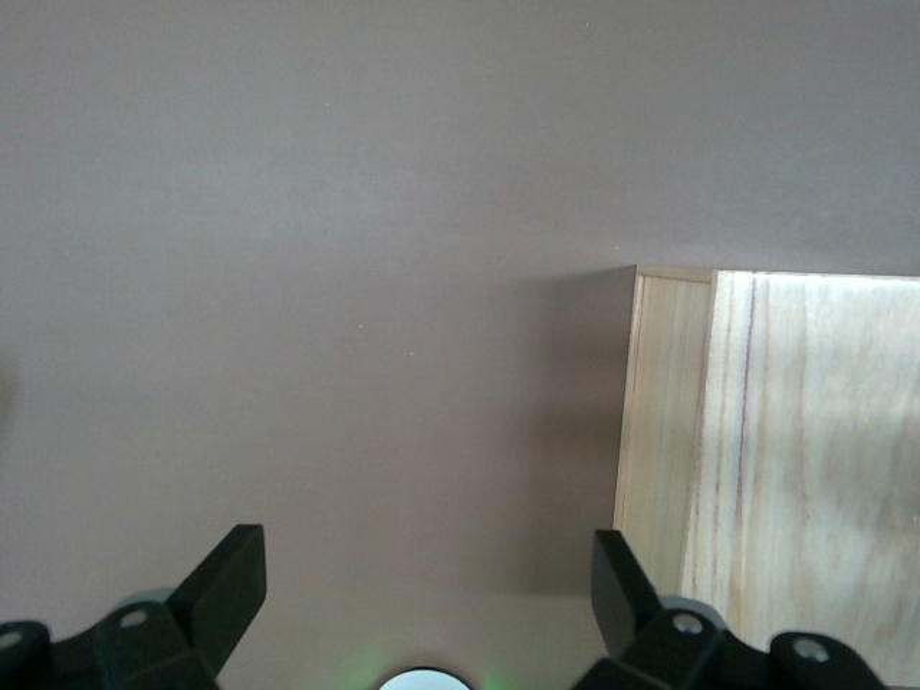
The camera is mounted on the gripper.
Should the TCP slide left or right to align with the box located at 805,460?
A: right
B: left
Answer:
A: right
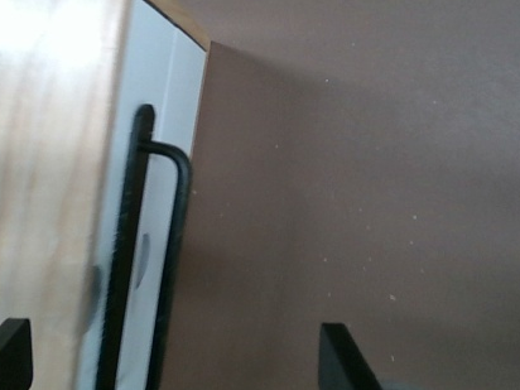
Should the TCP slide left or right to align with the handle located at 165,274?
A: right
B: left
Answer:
B: left
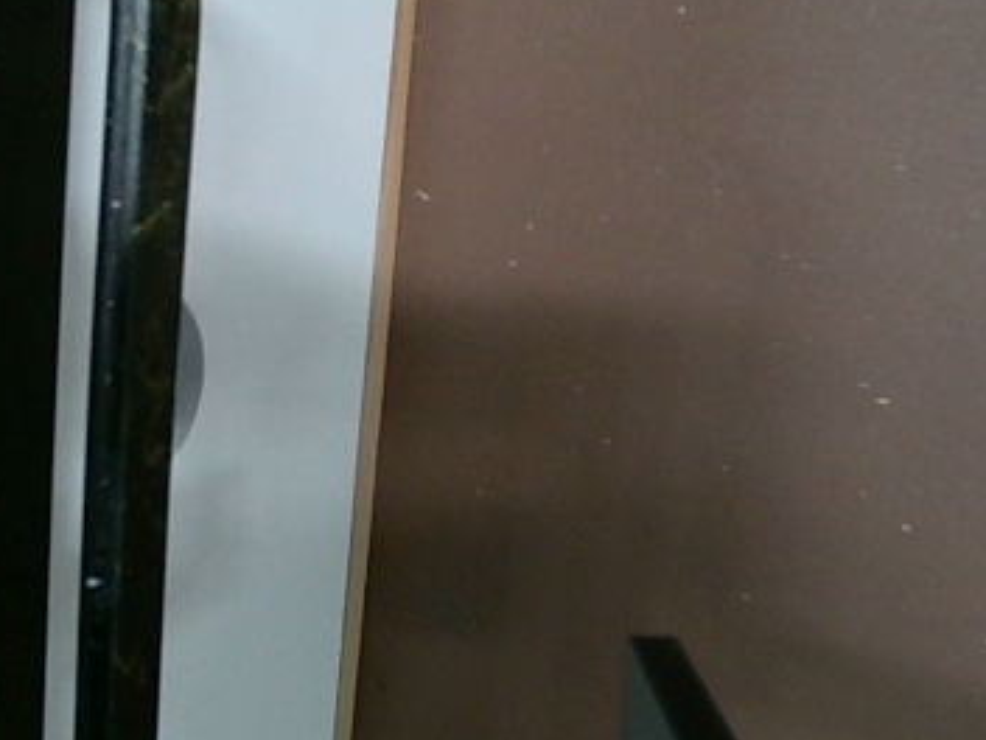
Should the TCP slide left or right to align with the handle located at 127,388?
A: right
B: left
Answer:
B: left
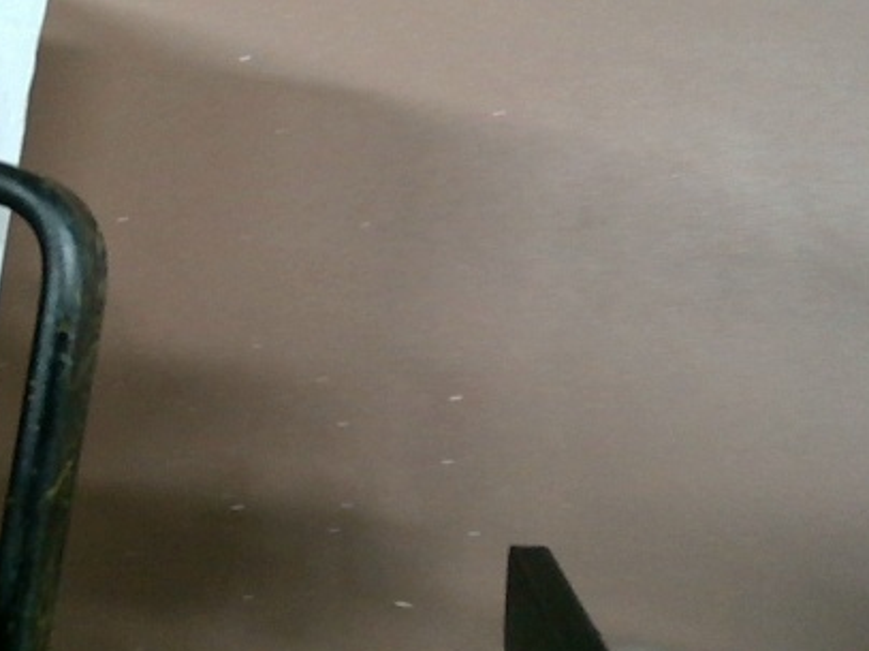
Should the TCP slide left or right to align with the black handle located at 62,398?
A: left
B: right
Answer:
A: left
